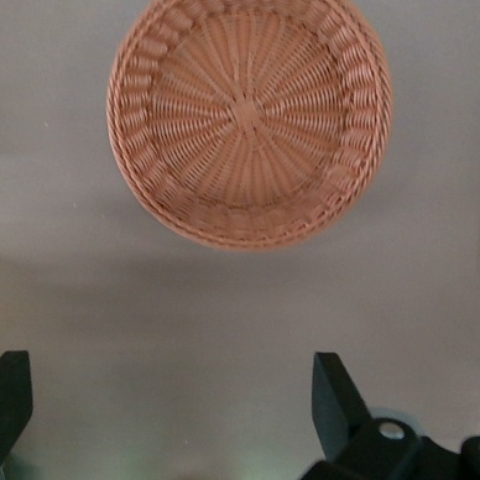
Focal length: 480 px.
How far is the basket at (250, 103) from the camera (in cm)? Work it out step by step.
True size ≈ 28.9 cm
Edges: (108, 105), (391, 105)
Size in pixels = 391 - 108 = 283 px
Depth = focal length · true size / size in pixels = 480 · 28.9 / 283 = 49.0 cm
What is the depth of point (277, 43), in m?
0.52
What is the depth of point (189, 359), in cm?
62.2
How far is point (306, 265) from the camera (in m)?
0.59
